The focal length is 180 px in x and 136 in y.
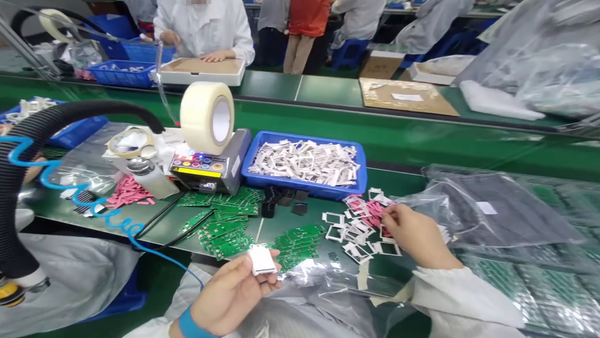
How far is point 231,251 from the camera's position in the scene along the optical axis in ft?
0.990

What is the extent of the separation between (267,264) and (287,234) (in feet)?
0.485

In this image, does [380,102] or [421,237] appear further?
[380,102]

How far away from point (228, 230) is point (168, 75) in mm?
734

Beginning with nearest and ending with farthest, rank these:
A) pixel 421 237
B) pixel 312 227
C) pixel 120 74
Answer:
pixel 421 237
pixel 312 227
pixel 120 74

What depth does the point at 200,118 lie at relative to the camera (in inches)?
8.44

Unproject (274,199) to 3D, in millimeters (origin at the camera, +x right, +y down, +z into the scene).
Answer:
(-53, 83, 377)

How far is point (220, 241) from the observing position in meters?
0.303

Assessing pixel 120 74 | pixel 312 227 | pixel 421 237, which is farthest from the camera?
pixel 120 74

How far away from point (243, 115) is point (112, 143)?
0.641m

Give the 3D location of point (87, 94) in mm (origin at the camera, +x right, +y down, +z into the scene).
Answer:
(-1098, -539, 734)

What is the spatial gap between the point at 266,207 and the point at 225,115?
9.53 inches

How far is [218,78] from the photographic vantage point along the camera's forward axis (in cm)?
64.7

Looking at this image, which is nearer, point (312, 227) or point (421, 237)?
point (421, 237)

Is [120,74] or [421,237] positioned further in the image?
[120,74]

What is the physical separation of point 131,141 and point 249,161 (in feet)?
0.811

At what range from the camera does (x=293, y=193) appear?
1.329 feet

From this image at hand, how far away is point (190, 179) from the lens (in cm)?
30.4

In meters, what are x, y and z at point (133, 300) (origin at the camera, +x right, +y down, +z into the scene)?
(-0.752, 0.818, 0.604)

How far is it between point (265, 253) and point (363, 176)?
0.942 ft

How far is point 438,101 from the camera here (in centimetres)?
91.1

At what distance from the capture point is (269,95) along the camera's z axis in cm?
167.2

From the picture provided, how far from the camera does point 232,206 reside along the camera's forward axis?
346mm
